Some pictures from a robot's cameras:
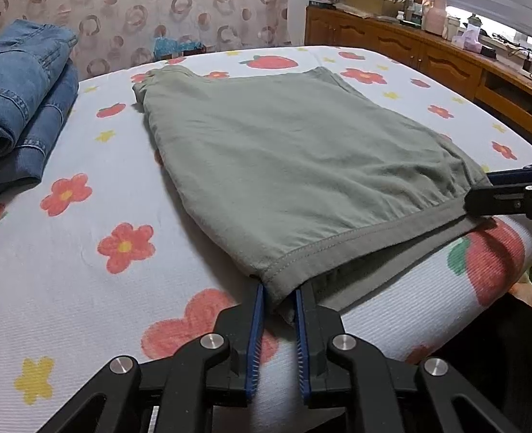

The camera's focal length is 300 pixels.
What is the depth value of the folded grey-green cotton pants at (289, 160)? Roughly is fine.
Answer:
178 millimeters.
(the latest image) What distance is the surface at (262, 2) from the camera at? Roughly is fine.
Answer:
1741 millimeters.
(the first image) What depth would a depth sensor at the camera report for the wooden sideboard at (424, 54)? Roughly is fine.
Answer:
1223 millimeters.
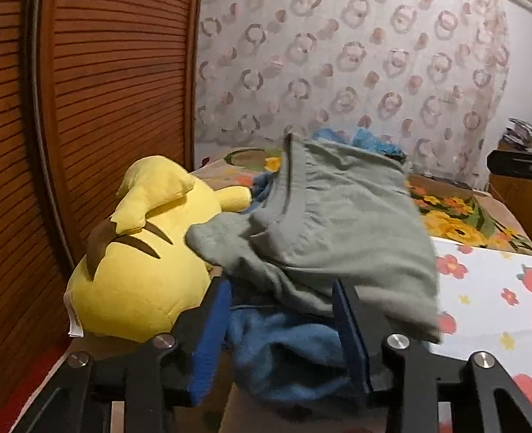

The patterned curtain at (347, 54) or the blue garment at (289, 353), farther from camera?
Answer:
The patterned curtain.
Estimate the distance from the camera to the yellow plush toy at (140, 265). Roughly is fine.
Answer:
383 millimeters.
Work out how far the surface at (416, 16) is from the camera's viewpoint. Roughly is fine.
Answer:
1456 millimeters.
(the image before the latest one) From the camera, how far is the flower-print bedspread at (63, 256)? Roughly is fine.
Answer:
143 millimeters.
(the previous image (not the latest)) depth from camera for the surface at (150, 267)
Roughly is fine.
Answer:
143 millimeters.
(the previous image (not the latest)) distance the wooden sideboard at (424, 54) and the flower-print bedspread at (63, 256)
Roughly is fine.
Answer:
1667 millimeters.
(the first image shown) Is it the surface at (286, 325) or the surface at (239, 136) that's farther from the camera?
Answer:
The surface at (239, 136).
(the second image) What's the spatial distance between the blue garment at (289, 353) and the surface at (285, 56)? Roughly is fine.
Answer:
1957 millimeters.
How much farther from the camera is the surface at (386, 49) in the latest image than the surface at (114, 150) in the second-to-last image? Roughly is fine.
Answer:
1399 millimeters.
